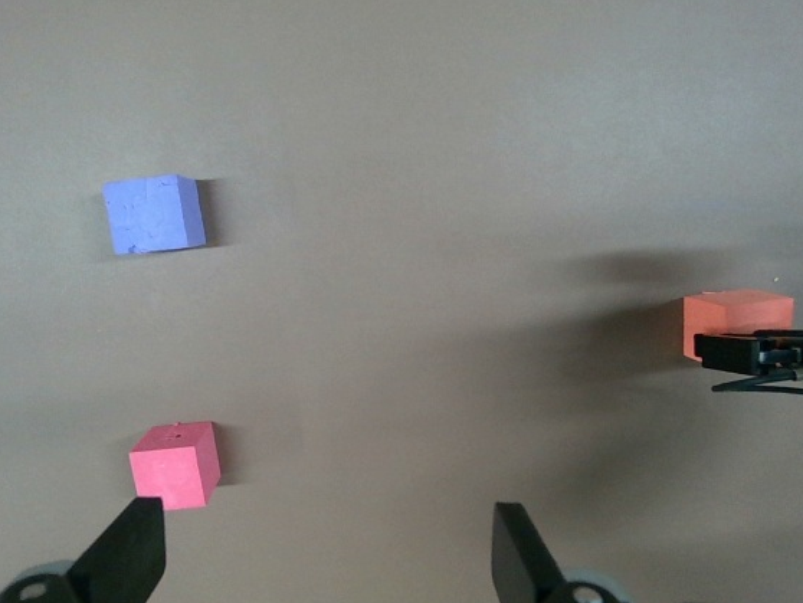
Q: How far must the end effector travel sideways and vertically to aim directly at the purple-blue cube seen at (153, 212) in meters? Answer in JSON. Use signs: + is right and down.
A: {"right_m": -0.161, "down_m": -0.126}
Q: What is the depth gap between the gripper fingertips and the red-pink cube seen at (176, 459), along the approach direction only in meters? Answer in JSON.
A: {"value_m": 0.322}
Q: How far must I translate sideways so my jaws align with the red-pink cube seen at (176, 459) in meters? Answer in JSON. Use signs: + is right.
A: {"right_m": -0.157}
